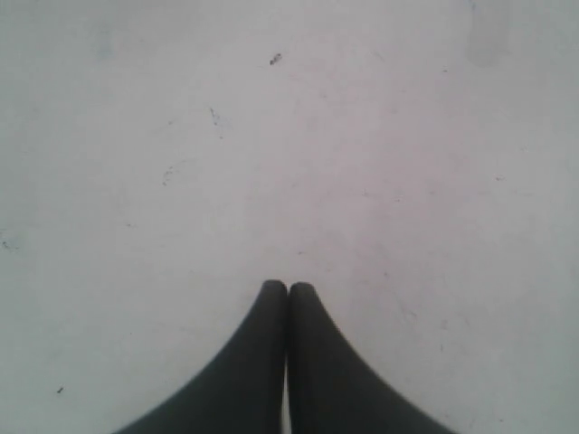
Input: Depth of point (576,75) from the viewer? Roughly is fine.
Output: 28 centimetres.
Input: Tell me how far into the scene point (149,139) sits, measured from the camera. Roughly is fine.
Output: 21 centimetres.
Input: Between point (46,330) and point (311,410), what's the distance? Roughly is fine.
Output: 18 centimetres.
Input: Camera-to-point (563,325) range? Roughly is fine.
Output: 27 centimetres.
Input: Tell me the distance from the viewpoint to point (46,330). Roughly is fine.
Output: 20 centimetres.
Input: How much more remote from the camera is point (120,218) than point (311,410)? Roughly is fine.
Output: 14 centimetres.
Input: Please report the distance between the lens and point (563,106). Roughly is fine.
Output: 27 centimetres.
